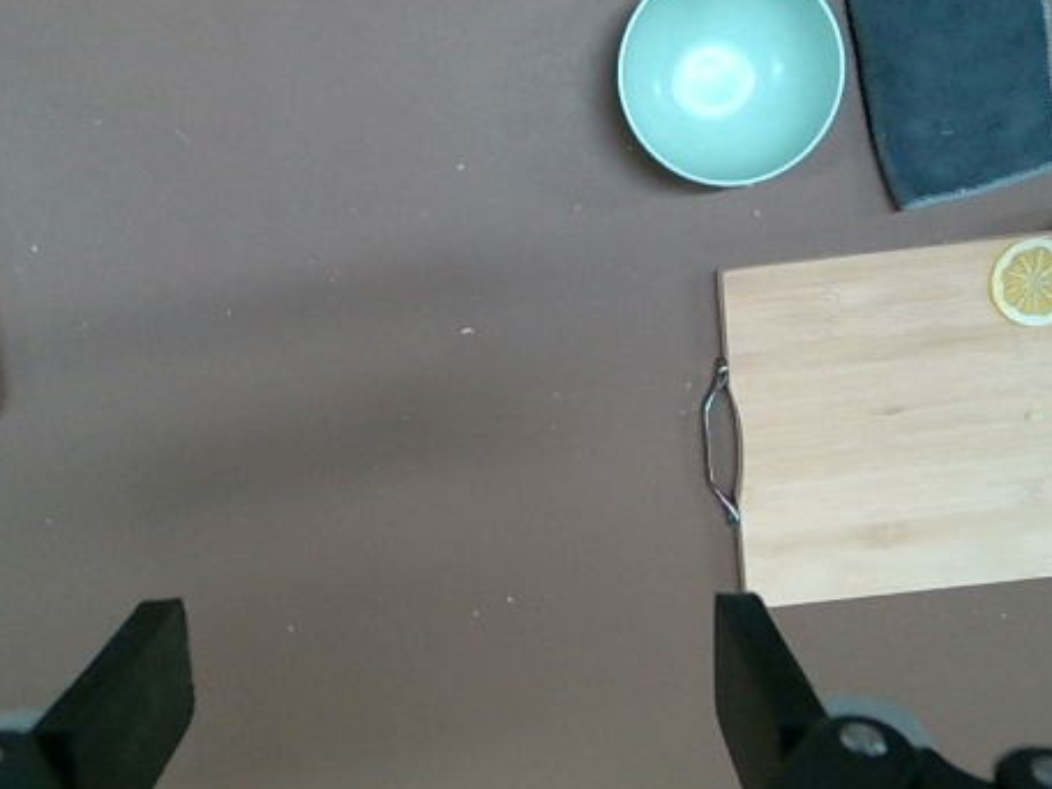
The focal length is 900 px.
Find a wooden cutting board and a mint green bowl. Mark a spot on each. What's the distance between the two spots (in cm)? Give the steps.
Wooden cutting board: pixel (914, 425), depth ≈ 59.6 cm
Mint green bowl: pixel (730, 49), depth ≈ 55.9 cm
Difference in the image plane ≈ 27.6 cm
Depth difference = 59.6 − 55.9 = 3.7 cm
Distance = √(difference in the image plane² + depth difference²) = √(27.6² + 3.7²) = 27.8 cm
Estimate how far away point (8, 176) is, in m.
0.580
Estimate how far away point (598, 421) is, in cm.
60.3
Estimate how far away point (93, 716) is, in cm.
11.5
